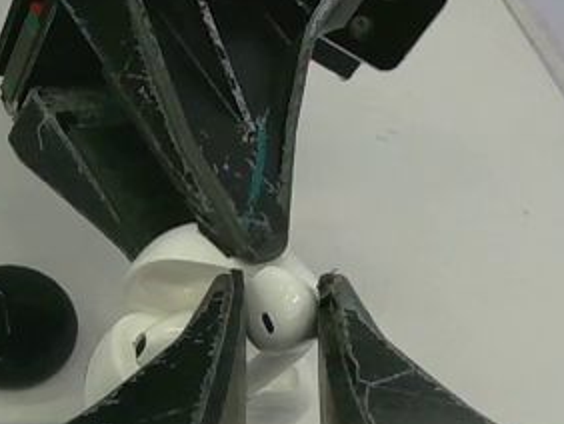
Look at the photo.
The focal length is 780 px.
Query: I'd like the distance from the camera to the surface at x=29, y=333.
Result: About 0.287 meters.
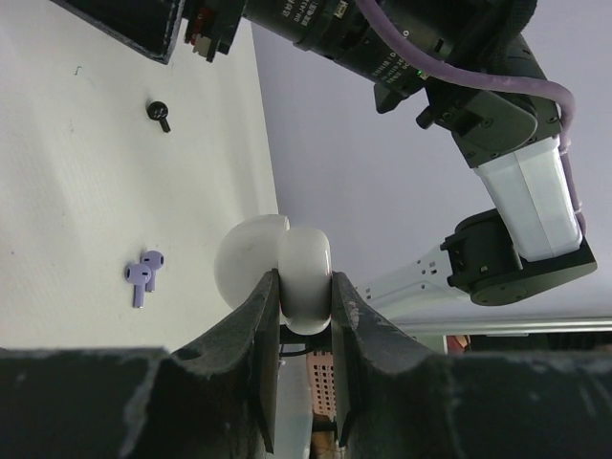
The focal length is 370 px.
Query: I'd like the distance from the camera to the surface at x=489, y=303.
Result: About 0.424 meters.
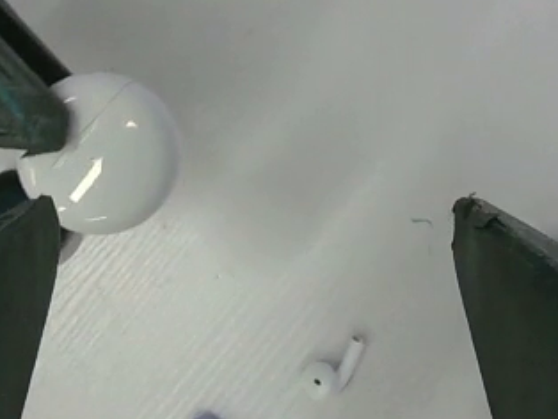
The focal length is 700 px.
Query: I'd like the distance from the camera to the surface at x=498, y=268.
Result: About 0.124 meters.
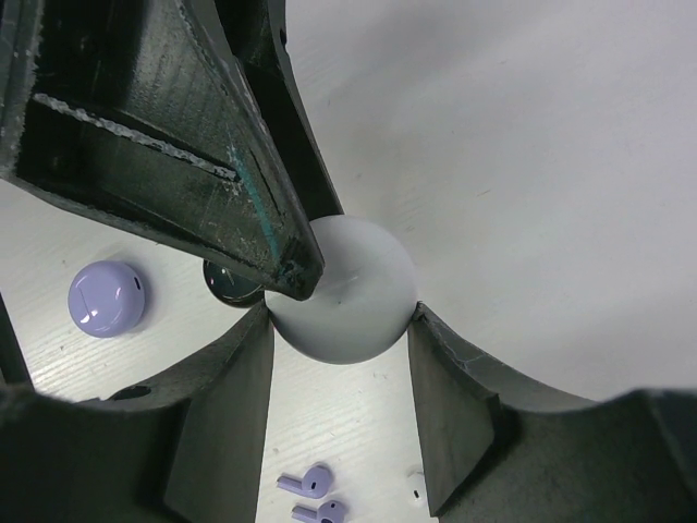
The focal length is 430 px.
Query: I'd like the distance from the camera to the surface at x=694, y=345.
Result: About 0.208 meters.
